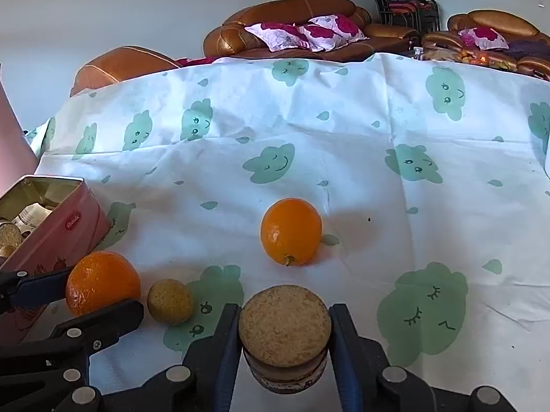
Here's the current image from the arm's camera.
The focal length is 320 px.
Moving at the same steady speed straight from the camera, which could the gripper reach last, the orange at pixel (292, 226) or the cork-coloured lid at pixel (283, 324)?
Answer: The orange
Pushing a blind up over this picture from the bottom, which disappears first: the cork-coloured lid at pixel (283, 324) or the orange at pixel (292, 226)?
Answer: The cork-coloured lid
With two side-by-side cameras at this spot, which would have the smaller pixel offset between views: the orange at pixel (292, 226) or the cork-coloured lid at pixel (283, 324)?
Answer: The orange
